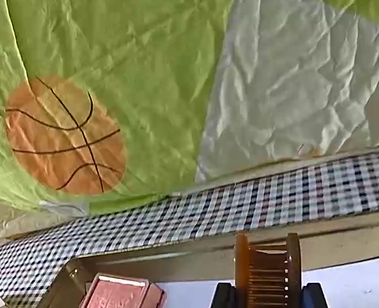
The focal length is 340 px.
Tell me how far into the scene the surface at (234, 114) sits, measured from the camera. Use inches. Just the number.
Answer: 13.1
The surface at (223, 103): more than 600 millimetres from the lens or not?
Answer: Nope.
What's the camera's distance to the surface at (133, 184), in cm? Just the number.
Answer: 38.3
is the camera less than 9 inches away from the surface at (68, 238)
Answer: Nope.
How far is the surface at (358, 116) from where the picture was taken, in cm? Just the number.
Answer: 30.9
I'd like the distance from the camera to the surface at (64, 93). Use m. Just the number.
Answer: 0.348
